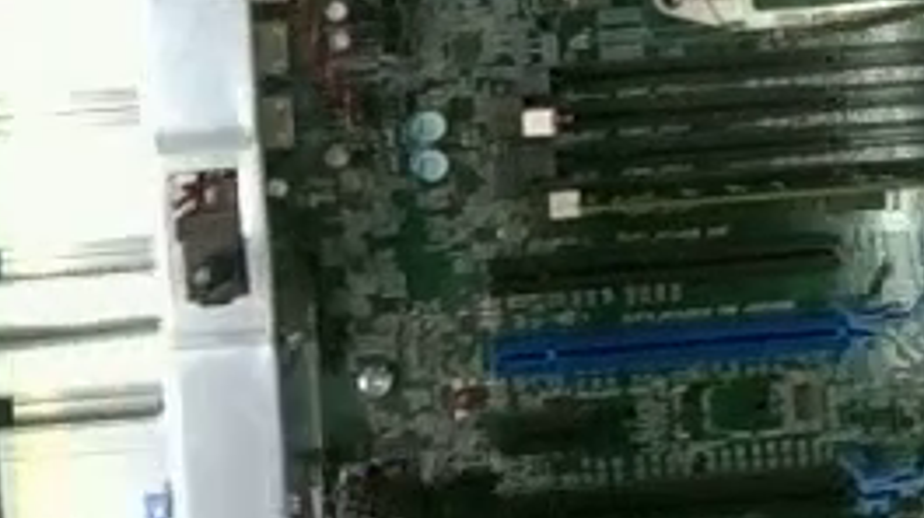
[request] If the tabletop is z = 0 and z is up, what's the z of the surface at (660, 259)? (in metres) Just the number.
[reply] 0.018
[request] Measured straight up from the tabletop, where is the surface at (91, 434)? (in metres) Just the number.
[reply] 0.000
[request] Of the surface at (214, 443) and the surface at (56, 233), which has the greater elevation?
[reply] surface at (214, 443)
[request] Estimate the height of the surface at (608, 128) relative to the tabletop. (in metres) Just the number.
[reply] 0.019
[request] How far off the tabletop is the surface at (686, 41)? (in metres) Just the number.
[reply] 0.016
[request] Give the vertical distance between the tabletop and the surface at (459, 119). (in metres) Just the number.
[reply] 0.017
